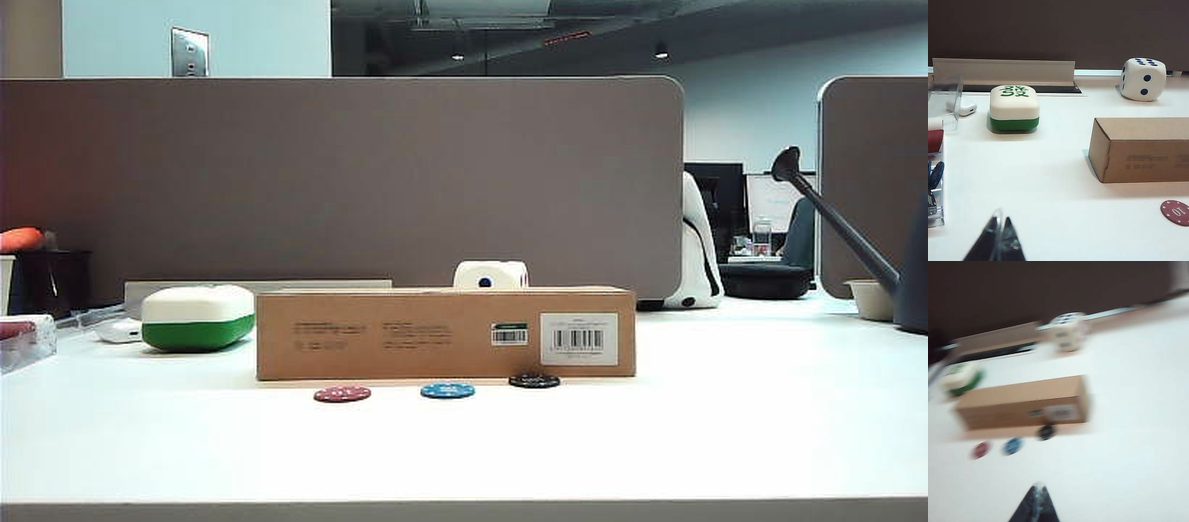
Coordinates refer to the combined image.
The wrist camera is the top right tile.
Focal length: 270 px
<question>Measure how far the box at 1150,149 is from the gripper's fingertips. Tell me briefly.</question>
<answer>I estimate 11.9 in.</answer>
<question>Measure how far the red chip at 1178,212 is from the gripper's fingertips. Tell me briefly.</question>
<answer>I estimate 11.9 in.</answer>
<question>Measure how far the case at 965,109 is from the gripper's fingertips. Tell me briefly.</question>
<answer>I estimate 17.3 in.</answer>
